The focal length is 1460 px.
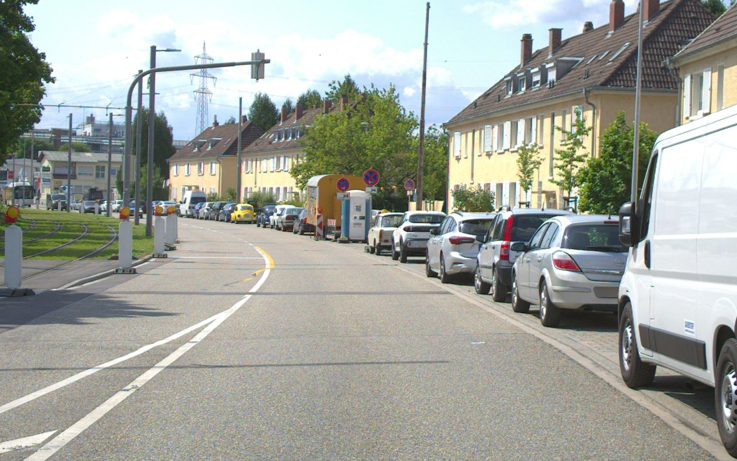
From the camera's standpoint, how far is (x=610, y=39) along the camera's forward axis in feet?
222

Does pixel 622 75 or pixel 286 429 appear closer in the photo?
pixel 286 429

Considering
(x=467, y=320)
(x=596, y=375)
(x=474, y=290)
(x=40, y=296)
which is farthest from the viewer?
(x=474, y=290)

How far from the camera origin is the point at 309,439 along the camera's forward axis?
9319mm

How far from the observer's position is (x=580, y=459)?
866 cm

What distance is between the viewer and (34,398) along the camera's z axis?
11.2 metres

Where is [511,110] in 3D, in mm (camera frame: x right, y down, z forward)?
(7094, -5909, 72232)

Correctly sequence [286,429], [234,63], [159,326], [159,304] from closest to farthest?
1. [286,429]
2. [159,326]
3. [159,304]
4. [234,63]

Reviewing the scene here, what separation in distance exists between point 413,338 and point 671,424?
653cm

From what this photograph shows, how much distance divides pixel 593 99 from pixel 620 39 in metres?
7.25

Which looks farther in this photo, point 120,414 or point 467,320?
point 467,320

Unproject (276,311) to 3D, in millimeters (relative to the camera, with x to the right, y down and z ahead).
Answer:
(-1295, 1130, 20508)

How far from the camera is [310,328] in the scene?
711 inches

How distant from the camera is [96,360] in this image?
14.0m

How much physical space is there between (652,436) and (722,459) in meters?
0.92

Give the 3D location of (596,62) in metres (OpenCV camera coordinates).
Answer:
(10.01, -7.32, 64.19)

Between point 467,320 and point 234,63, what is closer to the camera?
point 467,320

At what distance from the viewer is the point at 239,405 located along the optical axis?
1089cm

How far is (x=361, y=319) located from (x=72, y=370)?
683 centimetres

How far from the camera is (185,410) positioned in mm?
10539

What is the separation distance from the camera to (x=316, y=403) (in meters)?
11.0

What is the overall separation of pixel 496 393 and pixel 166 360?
12.3 ft

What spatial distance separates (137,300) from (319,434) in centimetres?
1387
